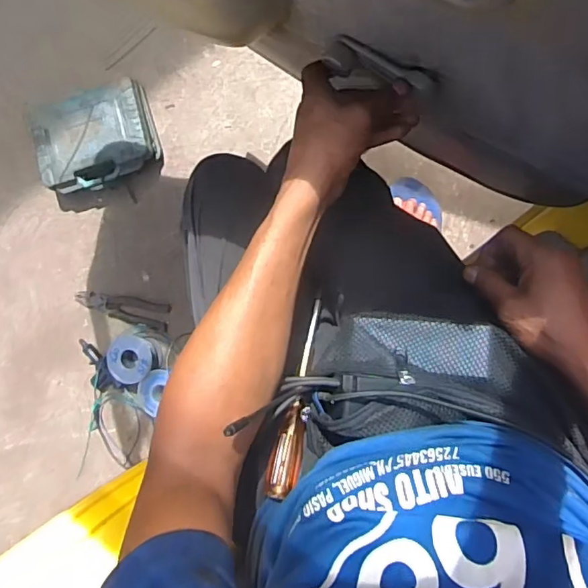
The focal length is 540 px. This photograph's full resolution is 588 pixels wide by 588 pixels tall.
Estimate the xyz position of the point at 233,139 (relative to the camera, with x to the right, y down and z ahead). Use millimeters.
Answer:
(-123, -312, 1084)

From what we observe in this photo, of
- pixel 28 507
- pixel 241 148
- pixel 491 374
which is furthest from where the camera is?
pixel 28 507

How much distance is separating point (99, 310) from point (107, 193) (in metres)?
0.248

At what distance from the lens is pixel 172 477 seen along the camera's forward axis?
37.0 cm

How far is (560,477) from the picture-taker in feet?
1.313

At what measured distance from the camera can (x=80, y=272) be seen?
1.161 metres

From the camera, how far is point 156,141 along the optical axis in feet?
3.631

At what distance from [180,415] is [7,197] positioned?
1005mm

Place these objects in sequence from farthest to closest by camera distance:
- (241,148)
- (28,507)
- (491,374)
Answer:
(28,507), (241,148), (491,374)

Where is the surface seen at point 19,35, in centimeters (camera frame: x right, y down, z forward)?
(-58.5, -55.1, 114.0)

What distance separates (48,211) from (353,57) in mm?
903

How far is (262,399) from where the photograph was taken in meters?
0.432

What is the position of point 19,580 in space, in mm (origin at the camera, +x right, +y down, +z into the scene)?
(-263, 274, 513)

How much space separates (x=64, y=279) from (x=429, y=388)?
949 millimetres

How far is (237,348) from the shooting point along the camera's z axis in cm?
41.1

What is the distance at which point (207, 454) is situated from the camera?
1.252 feet

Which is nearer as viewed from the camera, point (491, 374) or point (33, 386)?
point (491, 374)

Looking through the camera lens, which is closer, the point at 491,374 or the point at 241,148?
the point at 491,374

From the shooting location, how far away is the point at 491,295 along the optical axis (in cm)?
47.9

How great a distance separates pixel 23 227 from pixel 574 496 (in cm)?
115.4

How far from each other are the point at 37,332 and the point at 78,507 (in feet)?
2.308

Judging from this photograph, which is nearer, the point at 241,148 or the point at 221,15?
the point at 221,15

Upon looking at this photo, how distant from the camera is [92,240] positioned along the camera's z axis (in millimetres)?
1165
